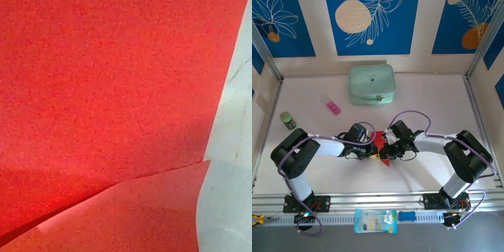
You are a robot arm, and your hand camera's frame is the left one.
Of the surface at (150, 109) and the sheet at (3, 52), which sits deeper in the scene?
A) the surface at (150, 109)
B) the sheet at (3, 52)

A)

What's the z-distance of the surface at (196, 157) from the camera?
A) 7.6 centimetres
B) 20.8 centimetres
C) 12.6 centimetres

C)

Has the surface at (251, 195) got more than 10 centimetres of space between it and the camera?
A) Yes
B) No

A)

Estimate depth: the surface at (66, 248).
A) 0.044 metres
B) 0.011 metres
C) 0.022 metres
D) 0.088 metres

D)

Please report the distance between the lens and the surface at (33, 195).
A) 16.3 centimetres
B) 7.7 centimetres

B)

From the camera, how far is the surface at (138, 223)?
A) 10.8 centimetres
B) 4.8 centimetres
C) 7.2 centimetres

A)

